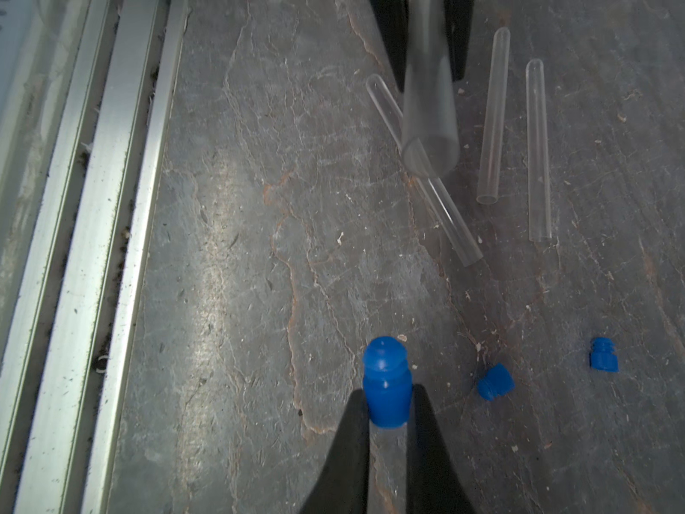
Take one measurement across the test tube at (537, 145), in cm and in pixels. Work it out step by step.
Actual size: about 15.8 cm
Edge pixels: (536, 58), (540, 241)
Size in pixels = sqrt((540 - 536)^2 + (241 - 58)^2) = 183 px
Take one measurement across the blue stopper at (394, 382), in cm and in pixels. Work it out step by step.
Actual size: about 1.5 cm
Edge pixels: (363, 382), (411, 382)
Size in pixels = 411 - 363 = 48 px
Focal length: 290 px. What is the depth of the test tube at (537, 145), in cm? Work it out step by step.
Depth = focal length * actual size / size in pixels = 290 * 15.8 / 183 = 25.0 cm
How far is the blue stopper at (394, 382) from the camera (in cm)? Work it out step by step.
Depth = focal length * actual size / size in pixels = 290 * 1.5 / 48 = 9.1 cm
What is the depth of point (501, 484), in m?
0.18
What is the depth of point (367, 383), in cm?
8.7
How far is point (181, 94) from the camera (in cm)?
19.7
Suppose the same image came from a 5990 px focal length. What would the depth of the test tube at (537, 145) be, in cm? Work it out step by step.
Depth = focal length * actual size / size in pixels = 5990 * 15.8 / 183 = 517.2 cm
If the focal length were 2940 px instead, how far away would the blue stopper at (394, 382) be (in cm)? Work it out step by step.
Depth = focal length * actual size / size in pixels = 2940 * 1.5 / 48 = 91.9 cm
